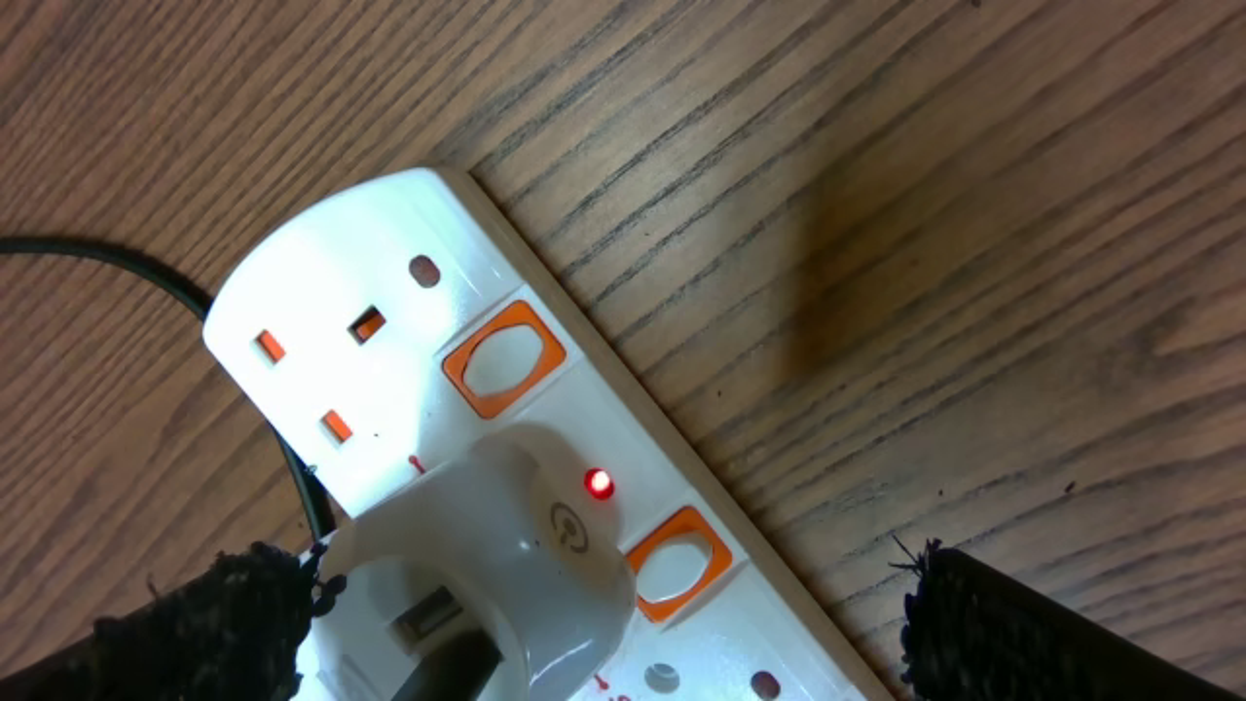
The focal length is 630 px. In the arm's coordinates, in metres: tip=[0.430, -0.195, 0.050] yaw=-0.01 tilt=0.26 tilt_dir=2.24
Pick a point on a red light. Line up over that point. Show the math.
Red light: pixel (598, 485)
Going straight down, the gripper lands at: (646, 483)
Offset right in the image ≈ -0.009 m
Offset up in the image ≈ 0.000 m
Image right, in the arm's axes = (cos(yaw), sin(yaw)) = (cos(-0.01), sin(-0.01)) = (1.000, -0.010)
Image up, in the arm's axes = (-sin(yaw), cos(yaw)) = (0.010, 1.000)
Move = offset right × image right + offset up × image up = -0.009 × (1.000, -0.010) + 0.000 × (0.010, 1.000) = (-0.009, 0.000) m
New position = tip + move = (0.430, -0.195) + (-0.009, 0.000) = (0.421, -0.195) m
Distance to move = √((-0.009)² + 0.000²) = 0.009 m
Lined up before moving (within 0.02 m)? 0.009 < 0.02, so yes
